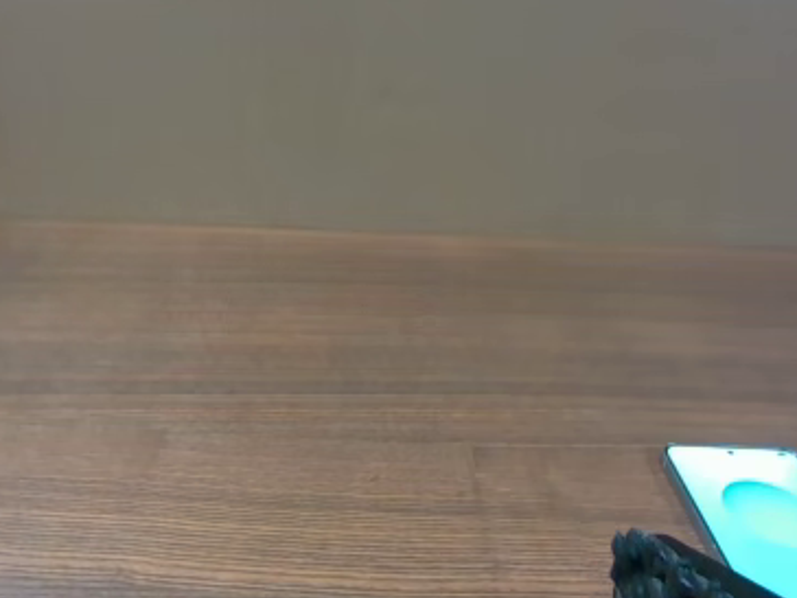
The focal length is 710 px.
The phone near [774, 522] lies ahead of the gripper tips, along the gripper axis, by 0.183 meters.
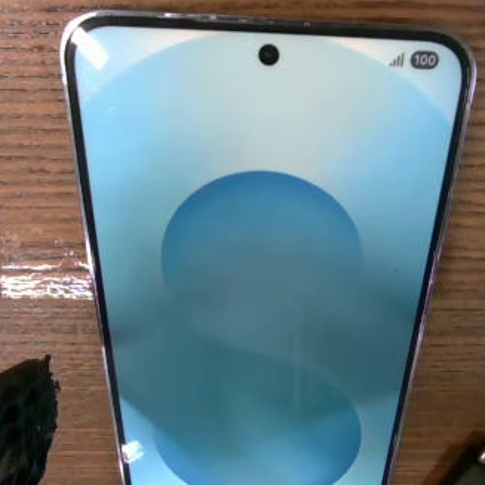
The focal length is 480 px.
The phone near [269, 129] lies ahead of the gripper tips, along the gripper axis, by 0.016 meters.
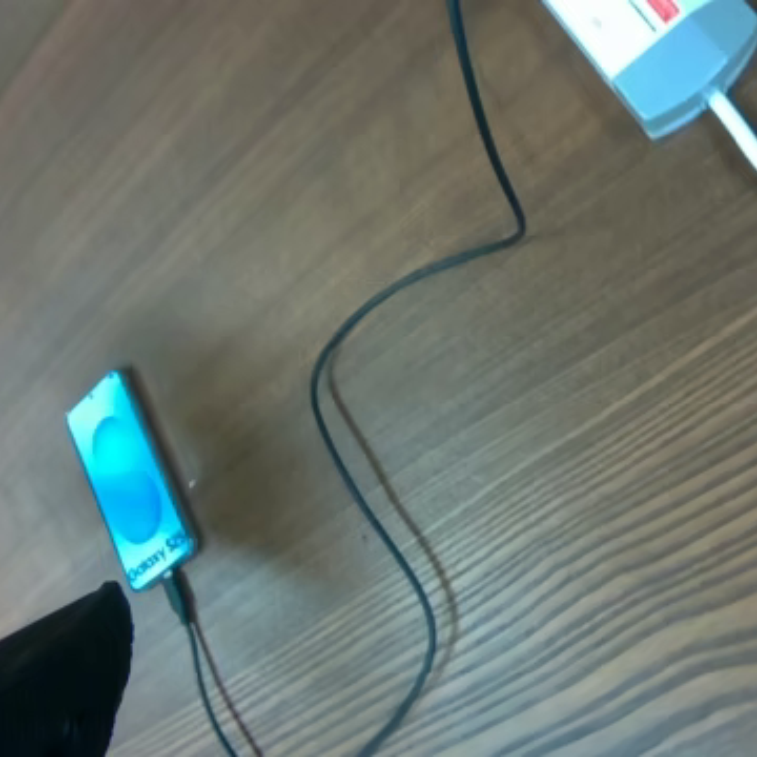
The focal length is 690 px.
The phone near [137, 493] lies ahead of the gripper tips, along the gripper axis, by 0.317 meters.
